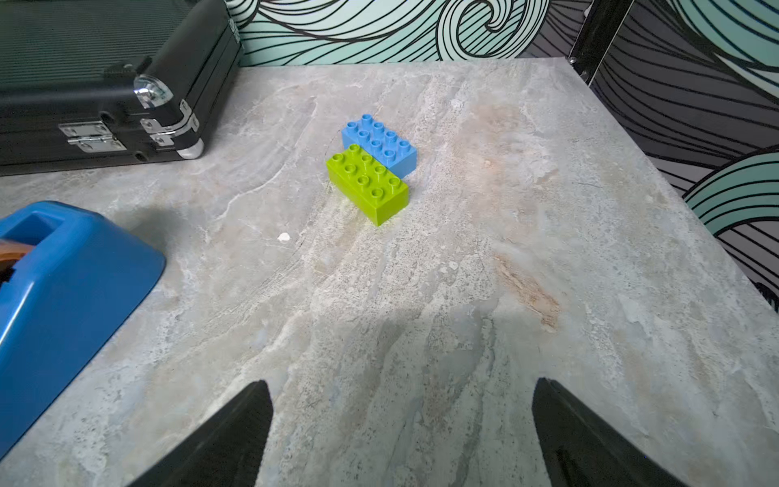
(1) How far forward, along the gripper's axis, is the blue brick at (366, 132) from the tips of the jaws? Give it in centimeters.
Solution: Roughly 19.6 cm.
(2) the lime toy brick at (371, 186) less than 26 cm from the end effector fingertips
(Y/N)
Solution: Y.
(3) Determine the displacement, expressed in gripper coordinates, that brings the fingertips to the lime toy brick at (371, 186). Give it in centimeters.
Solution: Left 1.9 cm, up 2.8 cm and forward 14.5 cm.
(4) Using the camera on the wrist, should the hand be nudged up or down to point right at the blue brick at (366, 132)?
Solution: Up.
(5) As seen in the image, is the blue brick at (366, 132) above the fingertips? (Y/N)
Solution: Y.
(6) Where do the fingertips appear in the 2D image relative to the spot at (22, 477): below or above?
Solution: Above.
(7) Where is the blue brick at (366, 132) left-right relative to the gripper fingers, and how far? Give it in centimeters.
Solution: Left 2.7 cm.
